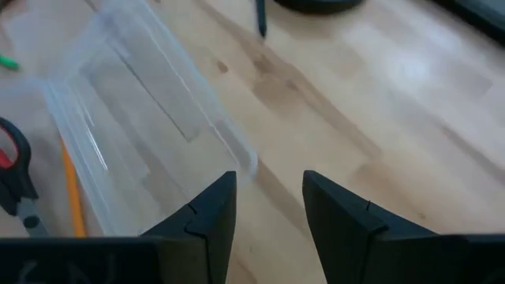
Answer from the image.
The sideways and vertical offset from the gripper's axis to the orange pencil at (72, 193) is 0.178 metres left and 0.071 metres down.
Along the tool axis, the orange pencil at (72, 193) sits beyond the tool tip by 0.107 metres.
